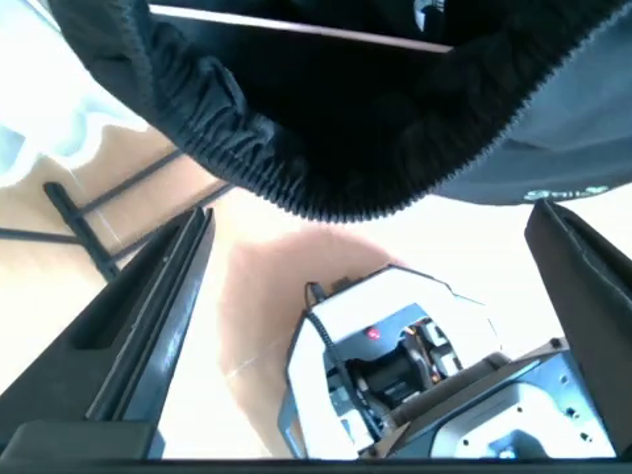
1. Checking: how far is the point at (x=339, y=232) from my camera right now in cm? Roughly is fine.
125 centimeters
2. depth of the point at (x=188, y=448)
In cm, please. Roughly is fine.
117 centimeters
3. What's the distance from my viewpoint to the point at (x=457, y=316) in cm? Roughly is fine.
109 centimeters
4. Give me the range from the camera to the point at (x=96, y=257). In cm, please. Roughly is fine.
125 centimeters
5. Please compute the straight-line distance between the point at (x=339, y=232) and the point at (x=457, y=316). In cm, please. Roughly is fine.
40 centimeters
